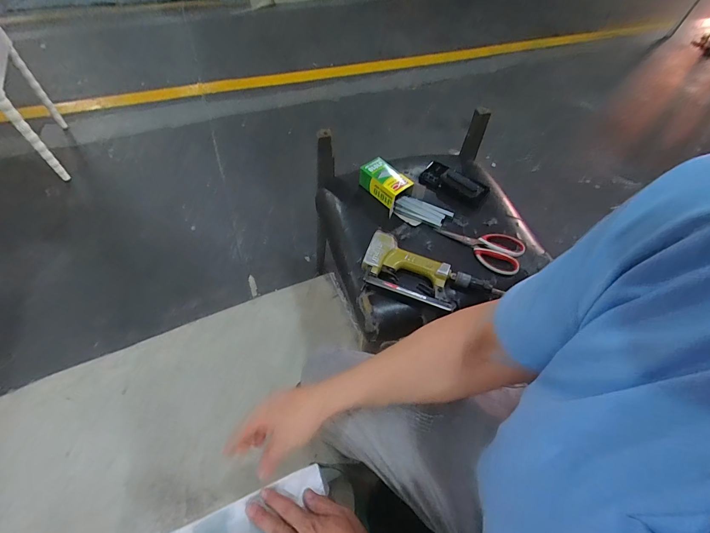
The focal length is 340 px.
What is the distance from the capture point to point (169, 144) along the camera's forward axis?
1633mm

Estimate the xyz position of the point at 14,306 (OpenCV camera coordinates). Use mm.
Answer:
(-1120, 131, 1119)

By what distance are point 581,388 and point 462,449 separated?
236mm

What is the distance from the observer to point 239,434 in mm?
476

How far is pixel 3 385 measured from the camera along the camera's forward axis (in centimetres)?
100.5

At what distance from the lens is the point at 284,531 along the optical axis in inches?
18.28

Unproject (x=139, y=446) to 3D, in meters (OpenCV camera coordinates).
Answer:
(-0.577, 0.483, 0.913)

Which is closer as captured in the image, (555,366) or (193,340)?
(555,366)

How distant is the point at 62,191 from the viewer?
1444mm

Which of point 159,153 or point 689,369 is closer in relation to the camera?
point 689,369

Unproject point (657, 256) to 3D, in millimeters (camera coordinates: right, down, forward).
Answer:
(184, -6, 208)

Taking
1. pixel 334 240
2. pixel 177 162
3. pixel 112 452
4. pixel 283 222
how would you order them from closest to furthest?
1. pixel 334 240
2. pixel 112 452
3. pixel 283 222
4. pixel 177 162

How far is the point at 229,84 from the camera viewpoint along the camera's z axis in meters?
1.924

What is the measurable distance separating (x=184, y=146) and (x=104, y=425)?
4.015 ft

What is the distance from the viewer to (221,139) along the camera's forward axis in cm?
167.3

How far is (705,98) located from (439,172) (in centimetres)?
218.4

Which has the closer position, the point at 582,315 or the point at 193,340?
the point at 582,315

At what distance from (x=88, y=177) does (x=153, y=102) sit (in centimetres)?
66.7

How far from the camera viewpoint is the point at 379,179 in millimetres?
800

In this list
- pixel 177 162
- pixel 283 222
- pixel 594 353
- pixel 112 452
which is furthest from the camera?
pixel 177 162

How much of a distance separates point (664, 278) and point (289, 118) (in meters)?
1.764

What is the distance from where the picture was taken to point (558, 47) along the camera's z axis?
86.26 inches

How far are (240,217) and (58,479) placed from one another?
3.133 feet
